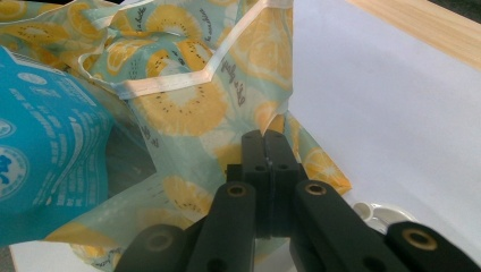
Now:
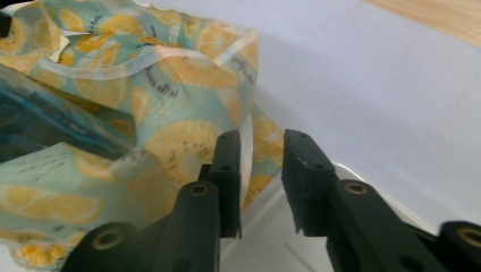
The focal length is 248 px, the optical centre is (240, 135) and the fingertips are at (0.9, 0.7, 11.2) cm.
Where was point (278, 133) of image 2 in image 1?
[334, 167]
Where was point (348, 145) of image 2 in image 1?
[404, 189]
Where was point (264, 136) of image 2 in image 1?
[321, 169]
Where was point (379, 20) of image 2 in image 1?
[441, 65]
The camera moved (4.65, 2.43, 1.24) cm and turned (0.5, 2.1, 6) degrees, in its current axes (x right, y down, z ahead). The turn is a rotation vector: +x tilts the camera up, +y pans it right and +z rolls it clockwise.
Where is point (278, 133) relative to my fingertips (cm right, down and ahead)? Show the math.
In image 1: (334, 167)
Lens distortion: small
With the camera's turn undone = (334, 167) rotated by (-0.5, -2.1, -6) degrees = (327, 159)
Shift in x = 327 - 278 = 49 px
Pixels from centre = 327 - 240 = 87 px
Depth = (focal length * move right - pixels from centre * move ahead) / shift = (248 * 4.65 - 87 * 1.24) / 49 = (1153.2 - 107.88) / 49 = 1045.32 / 49 = 21.3 cm
Right of the camera = (x - centre x) * depth / focal length = (278 - 240) * 21.3 / 248 = 3.3 cm
Down from the camera = (y - centre y) * depth / focal length = (133 - 135) * 21.3 / 248 = -0.2 cm
Offset = (right, down, depth) - fingertips = (3.3, -0.2, 21.3) - (0.9, 0.7, 11.2) = (2.4, -0.9, 10.1) cm
Would closing now pinch that exact spot? no
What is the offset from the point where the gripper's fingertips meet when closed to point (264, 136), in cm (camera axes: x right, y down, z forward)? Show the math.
In image 1: (321, 169)
Lens distortion: small
With the camera's turn undone = (321, 169) rotated by (-0.5, -2.1, -6) degrees = (314, 163)
Shift in x = 314 - 264 = 50 px
Pixels from centre = 314 - 240 = 74 px
Depth = (focal length * move right - pixels from centre * move ahead) / shift = (248 * 4.65 - 74 * 1.24) / 50 = (1153.2 - 91.76) / 50 = 1061.44 / 50 = 21.2 cm
Right of the camera = (x - centre x) * depth / focal length = (264 - 240) * 21.2 / 248 = 2.1 cm
Down from the camera = (y - centre y) * depth / focal length = (136 - 135) * 21.2 / 248 = 0.1 cm
Offset = (right, down, depth) - fingertips = (2.1, 0.1, 21.2) - (0.9, 0.7, 11.2) = (1.2, -0.6, 10.0) cm
Would closing now pinch that exact spot? no
